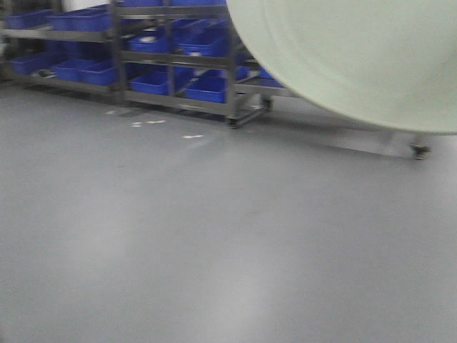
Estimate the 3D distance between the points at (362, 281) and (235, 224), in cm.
62.6
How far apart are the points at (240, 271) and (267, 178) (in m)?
0.872
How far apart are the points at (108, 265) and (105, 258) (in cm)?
6.3
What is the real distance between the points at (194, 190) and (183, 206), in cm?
17.0
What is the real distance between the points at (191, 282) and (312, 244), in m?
0.564
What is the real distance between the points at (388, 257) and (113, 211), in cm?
133.5
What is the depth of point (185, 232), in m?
1.677
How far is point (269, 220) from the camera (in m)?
1.743
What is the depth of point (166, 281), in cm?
137.8
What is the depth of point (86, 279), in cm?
138.7
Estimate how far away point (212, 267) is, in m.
1.440
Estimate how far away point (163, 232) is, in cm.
167.1
